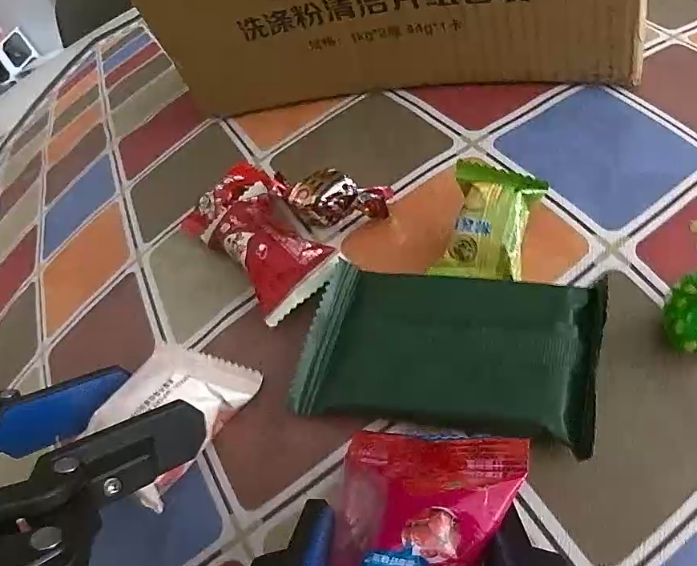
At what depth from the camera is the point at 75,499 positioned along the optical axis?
91 mm

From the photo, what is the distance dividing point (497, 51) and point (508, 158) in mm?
56

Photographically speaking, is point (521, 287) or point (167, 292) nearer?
point (521, 287)

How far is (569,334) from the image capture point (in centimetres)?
12.2

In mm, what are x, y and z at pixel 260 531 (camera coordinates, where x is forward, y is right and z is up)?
(133, -28, -73)

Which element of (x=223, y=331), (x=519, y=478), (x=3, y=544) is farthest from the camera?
(x=223, y=331)

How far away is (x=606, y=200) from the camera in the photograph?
0.16 m

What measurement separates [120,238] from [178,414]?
0.518ft

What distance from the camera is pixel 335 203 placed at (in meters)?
0.18

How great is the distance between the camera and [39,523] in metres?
0.08

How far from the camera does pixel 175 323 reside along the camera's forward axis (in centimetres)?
19.6

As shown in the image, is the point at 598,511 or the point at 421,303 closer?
the point at 598,511

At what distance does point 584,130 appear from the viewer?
0.18 meters

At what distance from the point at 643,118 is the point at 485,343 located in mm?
132

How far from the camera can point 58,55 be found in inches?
30.68

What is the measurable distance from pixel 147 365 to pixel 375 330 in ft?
0.25

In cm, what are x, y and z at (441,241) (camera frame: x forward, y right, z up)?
(17.0, 3.2, 1.5)

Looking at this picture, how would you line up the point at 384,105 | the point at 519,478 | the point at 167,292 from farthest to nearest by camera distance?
the point at 384,105, the point at 167,292, the point at 519,478

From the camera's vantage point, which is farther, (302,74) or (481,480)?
(302,74)

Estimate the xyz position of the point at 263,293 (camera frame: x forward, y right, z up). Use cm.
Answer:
(16.9, -2.9, -0.3)

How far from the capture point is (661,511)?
0.10m

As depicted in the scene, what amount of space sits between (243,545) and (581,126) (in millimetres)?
200

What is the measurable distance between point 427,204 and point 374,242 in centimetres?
2.5
